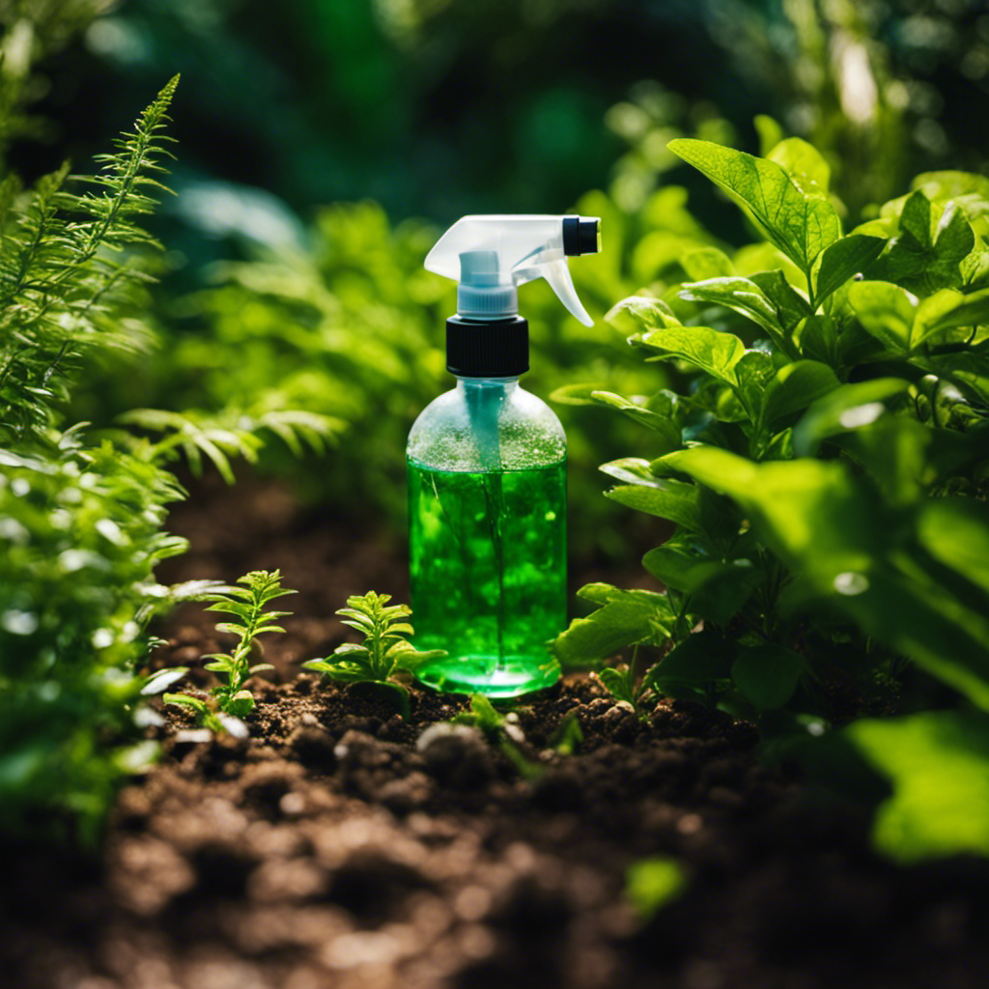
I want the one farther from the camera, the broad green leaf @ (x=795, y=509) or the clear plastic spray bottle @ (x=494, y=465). the clear plastic spray bottle
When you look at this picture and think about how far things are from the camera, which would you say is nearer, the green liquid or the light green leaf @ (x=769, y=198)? the light green leaf
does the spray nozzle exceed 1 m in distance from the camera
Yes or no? no
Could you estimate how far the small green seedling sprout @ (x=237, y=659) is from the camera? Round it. 0.57 m
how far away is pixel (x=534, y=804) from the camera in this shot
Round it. 0.50 m
